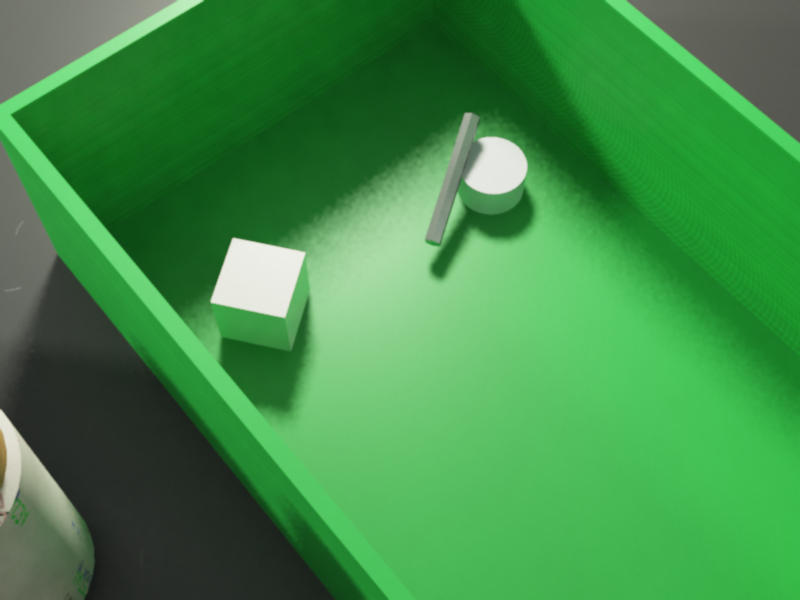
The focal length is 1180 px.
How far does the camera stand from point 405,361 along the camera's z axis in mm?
585

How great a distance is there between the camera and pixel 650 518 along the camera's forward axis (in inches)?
21.51

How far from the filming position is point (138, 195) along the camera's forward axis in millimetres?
617

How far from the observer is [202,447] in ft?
1.856

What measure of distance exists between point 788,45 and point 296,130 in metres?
0.291

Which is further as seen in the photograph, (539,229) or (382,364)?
(539,229)

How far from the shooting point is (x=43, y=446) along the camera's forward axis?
56.6 centimetres

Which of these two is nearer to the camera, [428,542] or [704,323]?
[428,542]

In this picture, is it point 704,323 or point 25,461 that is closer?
point 25,461

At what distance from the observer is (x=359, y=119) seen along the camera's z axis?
656 mm

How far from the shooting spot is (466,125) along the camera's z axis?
24.09 inches

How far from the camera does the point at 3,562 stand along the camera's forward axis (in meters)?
0.436

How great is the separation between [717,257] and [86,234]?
1.015 feet

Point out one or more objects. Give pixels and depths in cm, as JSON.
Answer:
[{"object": "block", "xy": [261, 294], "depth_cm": 56.1}]

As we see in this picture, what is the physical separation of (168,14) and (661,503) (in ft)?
1.055

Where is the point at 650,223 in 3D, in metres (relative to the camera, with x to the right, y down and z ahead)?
(0.133, -0.041, 0.623)

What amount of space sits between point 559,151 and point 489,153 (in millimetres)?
48

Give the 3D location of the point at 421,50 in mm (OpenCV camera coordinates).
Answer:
(12, -144, 679)
